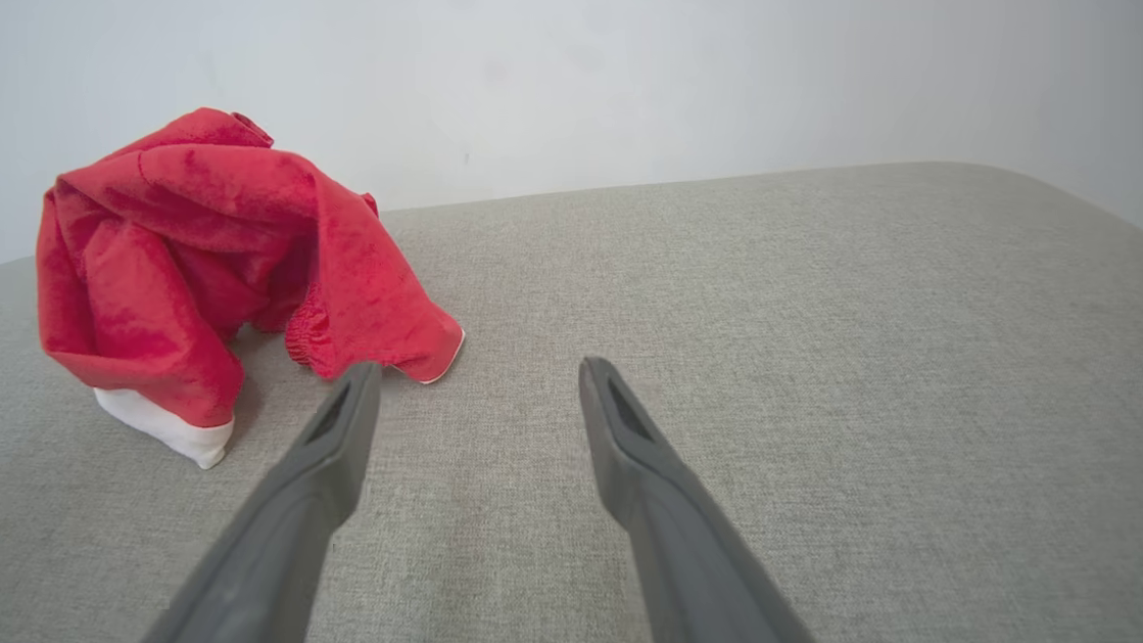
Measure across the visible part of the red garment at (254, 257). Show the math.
Physical size: about 14.7 cm
Edge pixels: (38, 303), (384, 230)
Apparent size = sqrt((384 - 38)^2 + (303 - 230)^2) = 354 px
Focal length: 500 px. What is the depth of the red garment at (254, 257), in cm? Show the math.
Depth = focal length * physical size / apparent size = 500 * 14.7 / 354 = 20.8 cm
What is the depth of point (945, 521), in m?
0.156
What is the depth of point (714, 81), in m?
0.516
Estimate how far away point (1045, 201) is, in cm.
32.1
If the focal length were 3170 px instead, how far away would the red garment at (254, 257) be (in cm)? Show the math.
Depth = focal length * physical size / apparent size = 3170 * 14.7 / 354 = 131.6 cm
